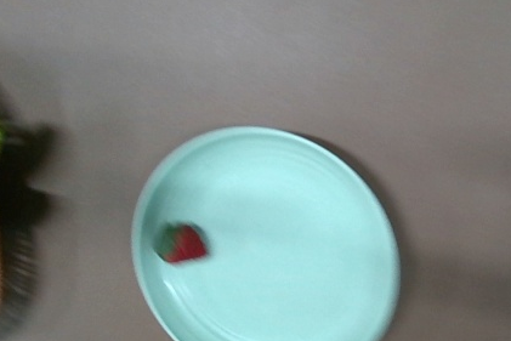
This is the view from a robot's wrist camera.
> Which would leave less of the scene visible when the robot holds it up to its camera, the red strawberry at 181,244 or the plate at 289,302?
The plate
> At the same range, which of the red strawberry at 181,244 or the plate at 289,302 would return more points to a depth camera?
The plate
